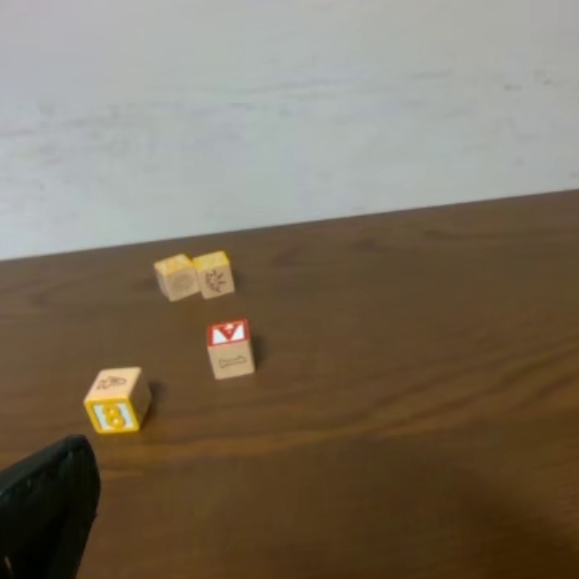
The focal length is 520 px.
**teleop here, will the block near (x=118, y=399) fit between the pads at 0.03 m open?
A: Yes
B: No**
B

